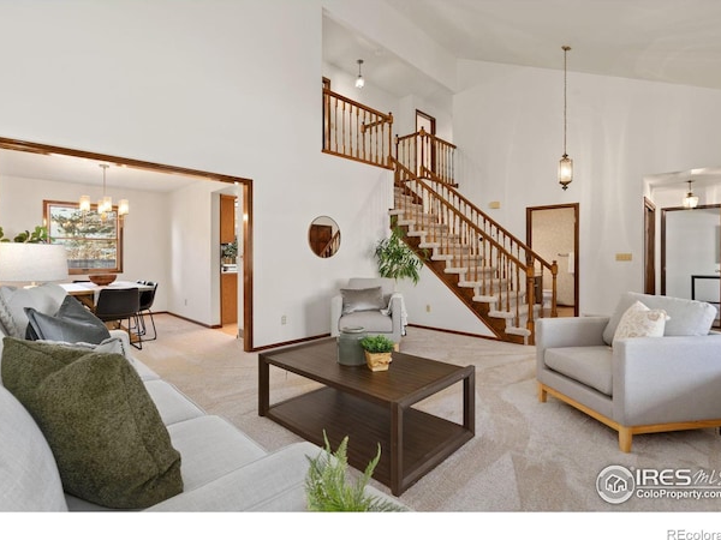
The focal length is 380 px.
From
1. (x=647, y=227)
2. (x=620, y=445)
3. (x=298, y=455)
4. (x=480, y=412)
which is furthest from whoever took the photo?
(x=647, y=227)

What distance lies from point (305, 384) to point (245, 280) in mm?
1711

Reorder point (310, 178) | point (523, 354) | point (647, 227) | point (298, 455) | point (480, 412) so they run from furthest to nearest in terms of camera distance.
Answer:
point (647, 227), point (310, 178), point (523, 354), point (480, 412), point (298, 455)

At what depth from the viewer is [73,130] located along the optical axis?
10.4 feet

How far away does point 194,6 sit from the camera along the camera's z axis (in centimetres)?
390

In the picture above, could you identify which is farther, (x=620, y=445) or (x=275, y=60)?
(x=275, y=60)

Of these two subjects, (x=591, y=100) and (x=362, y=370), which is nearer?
(x=362, y=370)

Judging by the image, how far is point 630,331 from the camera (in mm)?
2394

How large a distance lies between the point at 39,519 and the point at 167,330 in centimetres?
564

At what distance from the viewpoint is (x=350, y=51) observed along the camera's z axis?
6.82 m

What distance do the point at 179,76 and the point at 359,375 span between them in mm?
3523

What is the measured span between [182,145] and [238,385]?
245 centimetres

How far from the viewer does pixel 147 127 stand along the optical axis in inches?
141

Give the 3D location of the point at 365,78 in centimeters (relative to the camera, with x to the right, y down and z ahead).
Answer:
(11, -399, 789)

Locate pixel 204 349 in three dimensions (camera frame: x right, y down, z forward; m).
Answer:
(-1.89, 0.97, 4.59)

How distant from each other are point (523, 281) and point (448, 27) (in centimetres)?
467

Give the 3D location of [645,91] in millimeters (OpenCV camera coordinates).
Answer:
(4245, -2652, 5650)

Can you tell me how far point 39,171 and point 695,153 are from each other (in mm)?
9521

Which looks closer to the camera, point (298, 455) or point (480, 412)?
point (298, 455)

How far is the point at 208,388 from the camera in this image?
10.6ft

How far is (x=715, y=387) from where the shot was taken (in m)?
2.15

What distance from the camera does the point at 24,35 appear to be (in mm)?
2951

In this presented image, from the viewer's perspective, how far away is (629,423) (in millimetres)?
2092
